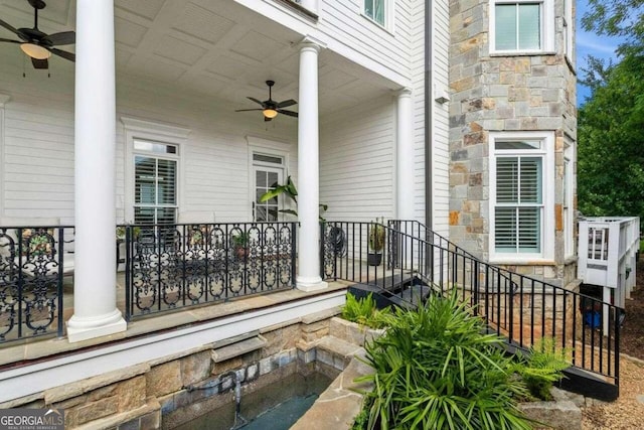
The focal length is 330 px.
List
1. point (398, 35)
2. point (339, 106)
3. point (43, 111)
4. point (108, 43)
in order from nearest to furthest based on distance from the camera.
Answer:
point (108, 43)
point (43, 111)
point (398, 35)
point (339, 106)

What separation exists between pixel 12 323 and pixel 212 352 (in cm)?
151

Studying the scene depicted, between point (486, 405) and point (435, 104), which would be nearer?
point (486, 405)

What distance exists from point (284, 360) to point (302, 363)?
8.4 inches

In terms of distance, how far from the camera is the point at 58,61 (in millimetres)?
4715

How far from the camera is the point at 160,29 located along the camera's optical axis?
4.09 meters

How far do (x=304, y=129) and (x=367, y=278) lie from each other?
217 centimetres

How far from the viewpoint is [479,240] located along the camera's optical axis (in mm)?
5316

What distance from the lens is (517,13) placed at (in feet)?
17.8

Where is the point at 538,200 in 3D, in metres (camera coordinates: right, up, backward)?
(3.48, 0.23, -5.27)

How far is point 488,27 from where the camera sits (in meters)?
5.37

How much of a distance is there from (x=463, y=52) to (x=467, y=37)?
0.25 meters

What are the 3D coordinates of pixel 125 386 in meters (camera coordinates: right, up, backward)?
(-1.54, -1.34, -2.56)

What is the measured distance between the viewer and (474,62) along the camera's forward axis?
215 inches

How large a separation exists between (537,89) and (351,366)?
16.9 feet

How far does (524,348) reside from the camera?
3.38 meters

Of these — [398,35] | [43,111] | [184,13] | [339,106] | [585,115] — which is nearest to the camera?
[184,13]

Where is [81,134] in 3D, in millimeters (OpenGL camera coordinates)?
(-1909, 637, -2596)

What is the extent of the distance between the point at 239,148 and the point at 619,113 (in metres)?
11.8

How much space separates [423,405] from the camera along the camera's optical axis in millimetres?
2338

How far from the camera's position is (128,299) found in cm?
288

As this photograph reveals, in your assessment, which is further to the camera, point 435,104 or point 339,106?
point 339,106

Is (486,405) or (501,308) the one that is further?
(501,308)
